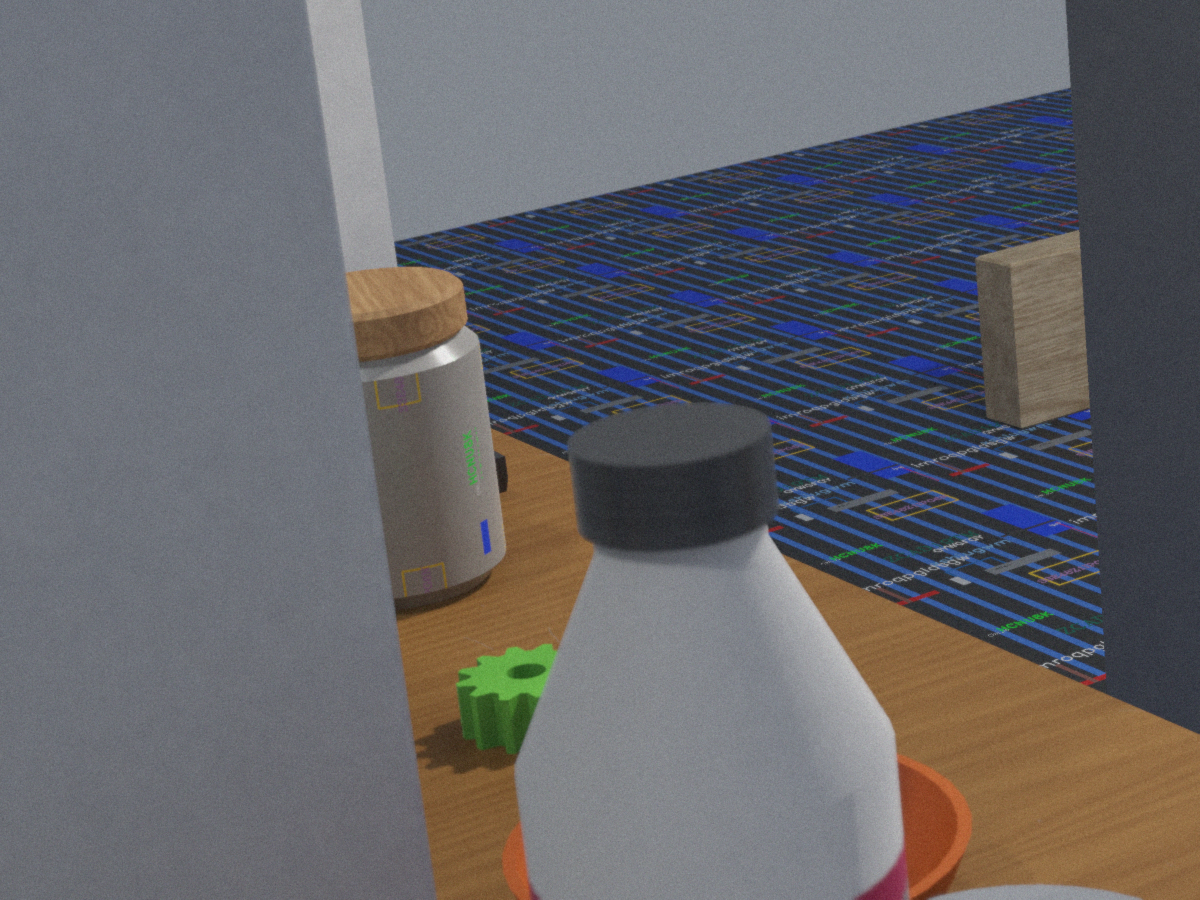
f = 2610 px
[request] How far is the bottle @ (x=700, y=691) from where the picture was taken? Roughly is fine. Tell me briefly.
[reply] Its depth is about 374 mm.
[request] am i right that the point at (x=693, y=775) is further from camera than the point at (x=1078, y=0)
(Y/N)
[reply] N
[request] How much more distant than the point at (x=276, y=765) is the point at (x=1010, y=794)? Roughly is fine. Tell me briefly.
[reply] That's about 200 mm.
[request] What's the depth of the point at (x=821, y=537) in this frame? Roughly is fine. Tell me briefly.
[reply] It's roughly 3408 mm from the lens.
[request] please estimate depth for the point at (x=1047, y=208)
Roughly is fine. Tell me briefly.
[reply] Around 5063 mm.
